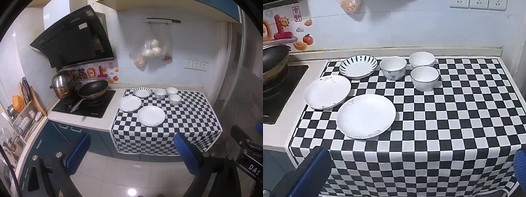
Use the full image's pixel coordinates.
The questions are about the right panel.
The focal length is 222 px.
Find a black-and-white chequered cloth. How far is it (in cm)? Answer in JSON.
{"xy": [452, 128], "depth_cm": 72.9}
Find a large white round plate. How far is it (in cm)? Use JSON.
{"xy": [366, 116], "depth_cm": 76.1}
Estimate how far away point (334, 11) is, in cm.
93.0
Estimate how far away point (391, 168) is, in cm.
67.9
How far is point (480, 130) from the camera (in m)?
0.72
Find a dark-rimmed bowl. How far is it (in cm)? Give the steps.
Pixel: (425, 78)
Opposite edges: (411, 78), (439, 78)
Size in pixels = 439 - 411 = 28 px
True size ≈ 10.7 cm
Depth = focal length × true size / size in pixels = 222 × 10.7 / 28 = 84.8 cm
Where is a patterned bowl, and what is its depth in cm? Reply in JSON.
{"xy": [393, 68], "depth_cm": 93.6}
